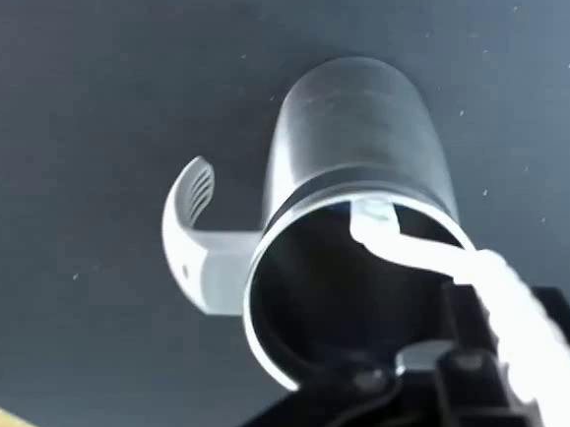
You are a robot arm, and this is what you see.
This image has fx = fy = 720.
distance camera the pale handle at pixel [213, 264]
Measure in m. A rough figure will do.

The pale handle at pixel [213, 264] lies at roughly 0.27 m from the camera.

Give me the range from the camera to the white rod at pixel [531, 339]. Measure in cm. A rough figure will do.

The depth of the white rod at pixel [531, 339] is 13 cm.

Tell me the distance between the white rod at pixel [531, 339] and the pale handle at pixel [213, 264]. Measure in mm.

Taking depth into account, the white rod at pixel [531, 339] and the pale handle at pixel [213, 264] are 158 mm apart.

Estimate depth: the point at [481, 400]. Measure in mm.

The z-distance from the camera to the point at [481, 400] is 112 mm.

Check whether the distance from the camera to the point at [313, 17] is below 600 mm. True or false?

true

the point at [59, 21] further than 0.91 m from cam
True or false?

false

